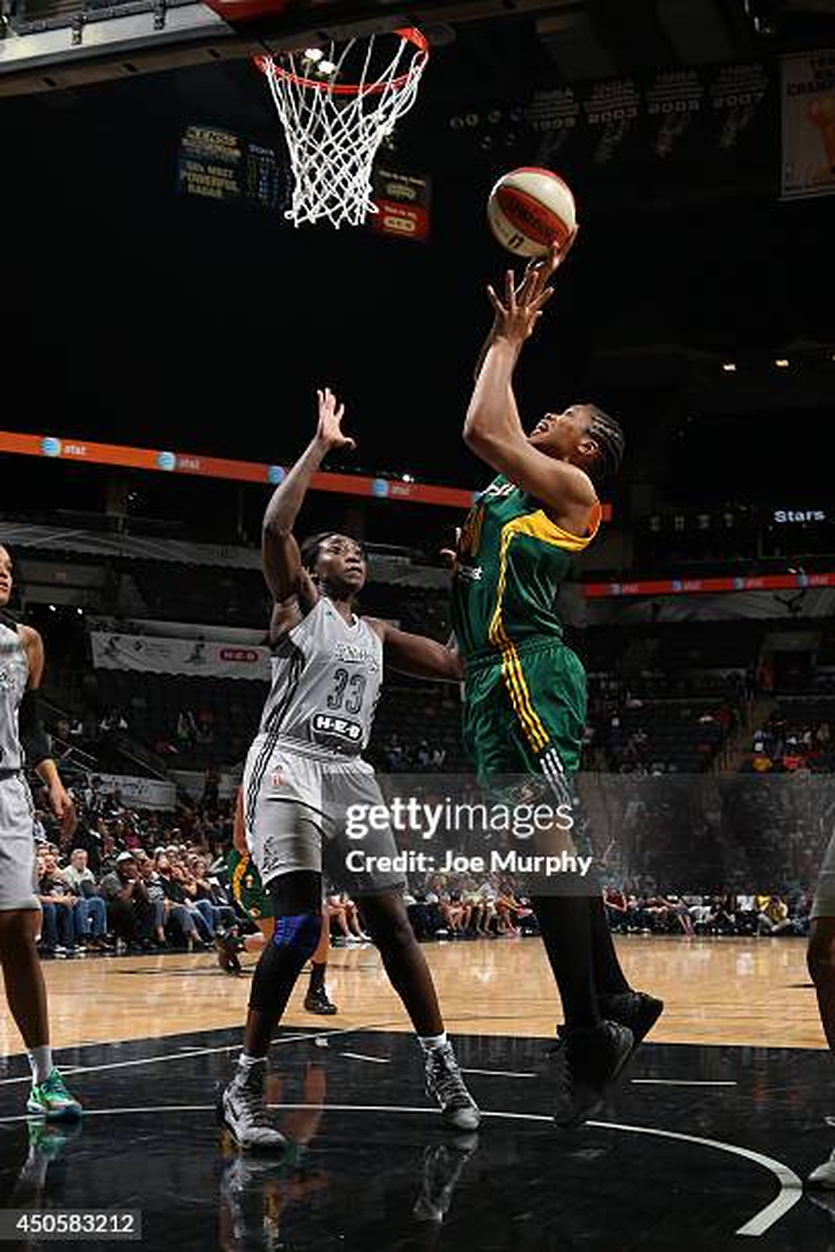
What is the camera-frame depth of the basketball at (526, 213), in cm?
434.8
